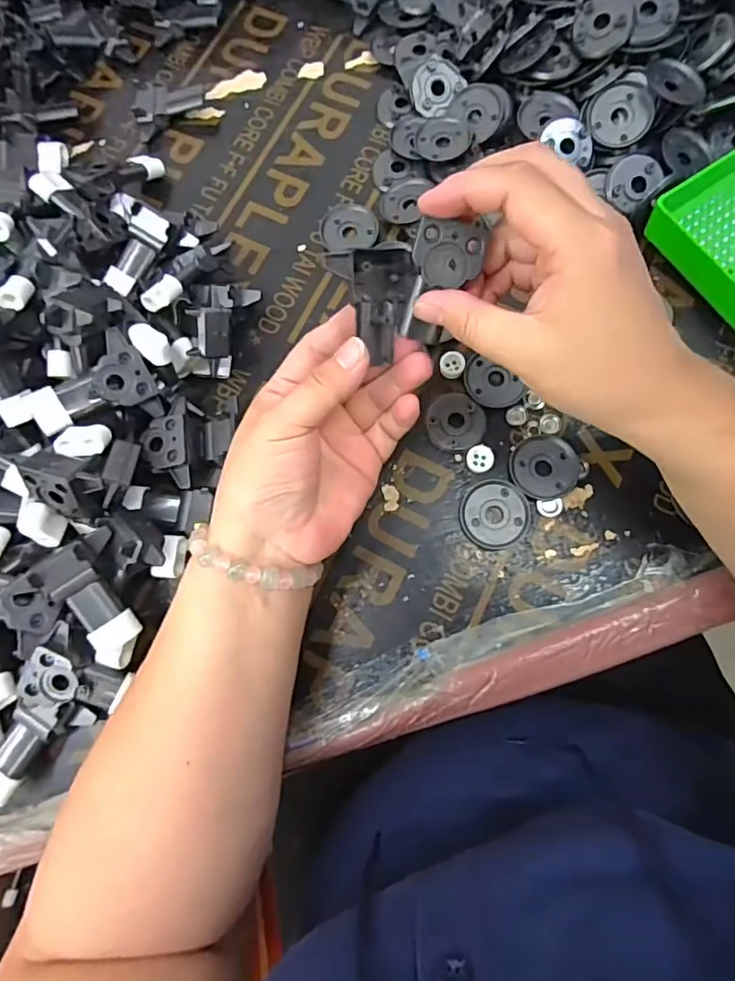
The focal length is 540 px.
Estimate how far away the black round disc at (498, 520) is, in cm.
34.9
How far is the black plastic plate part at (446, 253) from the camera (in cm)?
25.0
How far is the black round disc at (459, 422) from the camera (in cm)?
36.5
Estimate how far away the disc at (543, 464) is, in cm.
35.0
